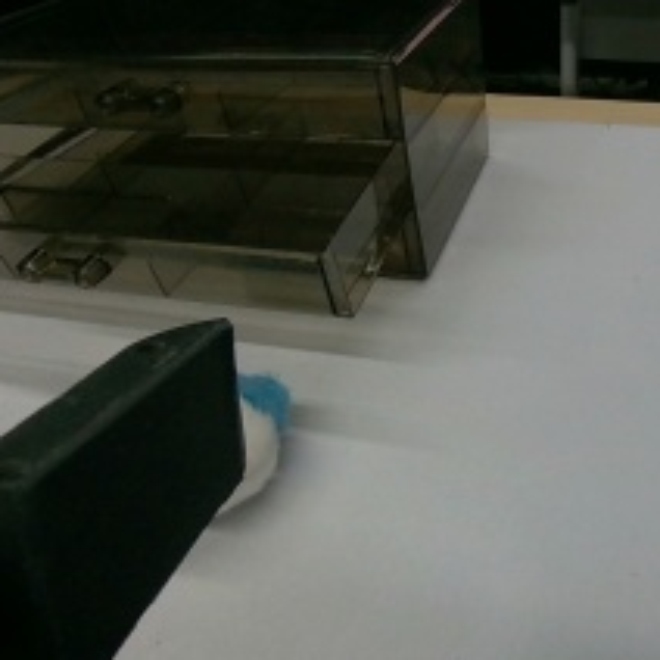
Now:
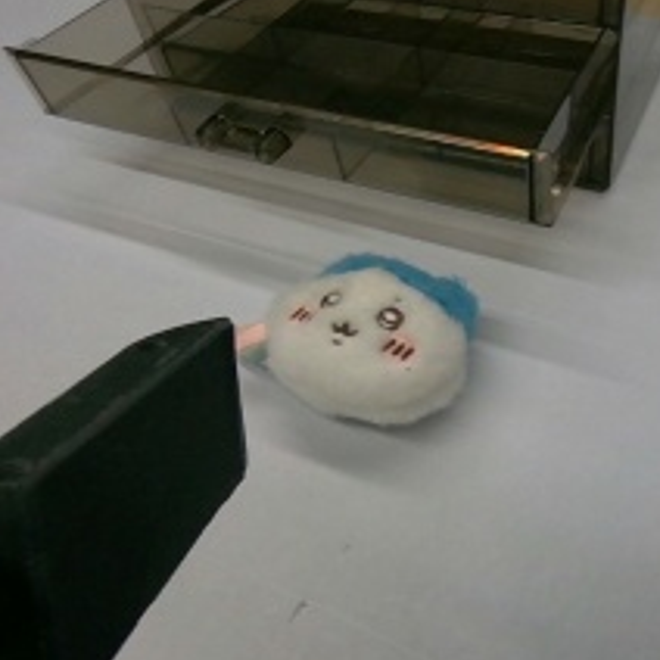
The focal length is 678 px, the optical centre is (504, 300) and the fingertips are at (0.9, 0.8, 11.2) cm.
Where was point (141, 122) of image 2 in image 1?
out of view
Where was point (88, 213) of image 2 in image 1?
out of view
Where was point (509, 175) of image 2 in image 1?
[313, 275]
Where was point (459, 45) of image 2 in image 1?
[278, 165]
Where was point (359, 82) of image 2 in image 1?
[189, 205]
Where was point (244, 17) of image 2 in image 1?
[84, 156]
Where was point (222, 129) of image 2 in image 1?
[44, 262]
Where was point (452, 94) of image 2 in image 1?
[272, 209]
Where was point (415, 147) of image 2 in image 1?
[229, 259]
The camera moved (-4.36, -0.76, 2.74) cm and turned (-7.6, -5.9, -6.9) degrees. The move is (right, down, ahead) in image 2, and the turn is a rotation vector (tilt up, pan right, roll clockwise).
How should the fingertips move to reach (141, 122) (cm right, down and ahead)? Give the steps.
In image 1: out of view, so can't triangulate
Estimated depth ~ 26.5 cm
Right of the camera = (x - centre x) * depth / focal length = (141 - 504) * 26.5 / 678 = -14.2 cm
Down from the camera = (y - centre y) * depth / focal length = (122 - 300) * 26.5 / 678 = -7.0 cm
Offset = (right, down, depth) - fingertips = (-14.2, -7.0, 26.5) - (0.9, 0.8, 11.2) = (-15.1, -7.8, 15.3) cm
If I closed now, would that point be between the fingertips? no
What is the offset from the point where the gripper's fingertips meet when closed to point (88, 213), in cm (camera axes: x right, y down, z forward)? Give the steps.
In image 1: out of view, so can't triangulate
Estimated depth ~ 29.0 cm
Right of the camera ~ -18.0 cm
Down from the camera ~ -3.8 cm
Offset = (right, down, depth) - fingertips = (-18.0, -3.8, 29.0) - (0.9, 0.8, 11.2) = (-18.9, -4.6, 17.8) cm
If I closed now, would that point be between the fingertips? no
